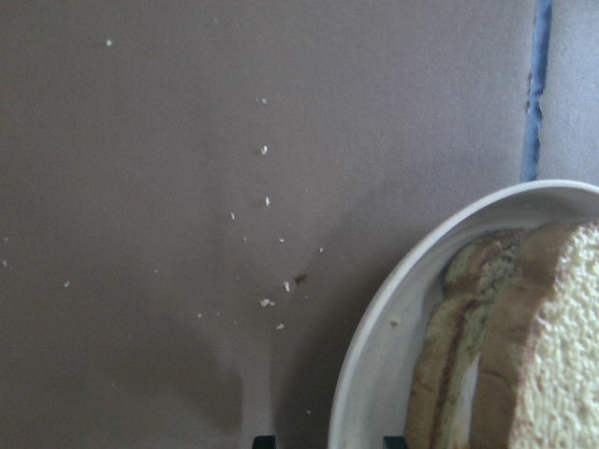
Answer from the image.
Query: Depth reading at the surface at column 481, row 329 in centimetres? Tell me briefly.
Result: Looks like 15.3 centimetres.
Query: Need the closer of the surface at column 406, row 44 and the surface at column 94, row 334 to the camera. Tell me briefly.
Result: The surface at column 94, row 334 is nearer the lens.
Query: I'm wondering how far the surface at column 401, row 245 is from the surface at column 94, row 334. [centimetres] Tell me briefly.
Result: It comes to 12.3 centimetres.
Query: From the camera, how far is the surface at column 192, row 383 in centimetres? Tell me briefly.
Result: Estimated at 15.9 centimetres.
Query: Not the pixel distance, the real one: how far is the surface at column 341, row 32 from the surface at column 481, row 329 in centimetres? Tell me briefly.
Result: Straight line: 12.5 centimetres.
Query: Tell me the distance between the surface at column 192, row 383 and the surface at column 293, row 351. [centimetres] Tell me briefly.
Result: About 4.0 centimetres apart.
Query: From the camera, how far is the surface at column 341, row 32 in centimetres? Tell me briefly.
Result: Looks like 17.3 centimetres.
